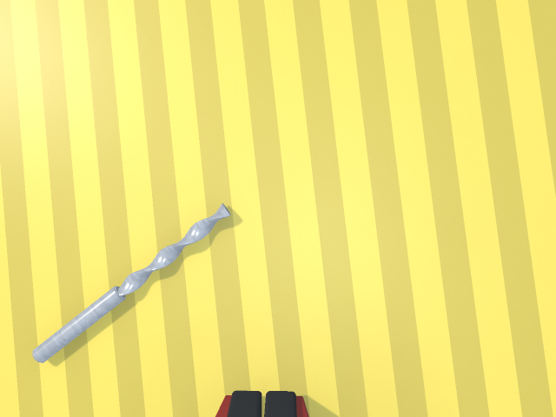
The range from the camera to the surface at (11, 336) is 15.5 centimetres.
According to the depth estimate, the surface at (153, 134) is 15.1 centimetres from the camera.
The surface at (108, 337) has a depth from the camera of 15.1 centimetres.
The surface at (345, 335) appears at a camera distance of 14.1 centimetres.
